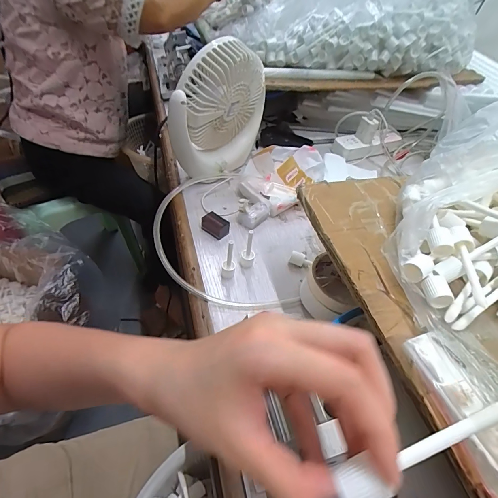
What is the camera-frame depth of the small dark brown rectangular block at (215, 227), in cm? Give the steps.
Opposite edges: (202, 216), (228, 234)
Physical span parallel to the image plane ≈ 4.8 cm
Apparent span = sqrt((228 - 202)^2 + (234 - 216)^2) = 32 px
Focal length ≈ 320 px
Distance from the camera = focal length * physical span / apparent span = 320 * 4.8 / 32 = 48.0 cm
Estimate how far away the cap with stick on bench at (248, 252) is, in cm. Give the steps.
Opposite edges: (252, 230), (245, 268)
Physical span parallel to the image plane ≈ 5.3 cm
Apparent span = sqrt((252 - 245)^2 + (268 - 230)^2) = 39 px
Distance from the camera = focal length * physical span / apparent span = 320 * 5.3 / 39 = 43.5 cm
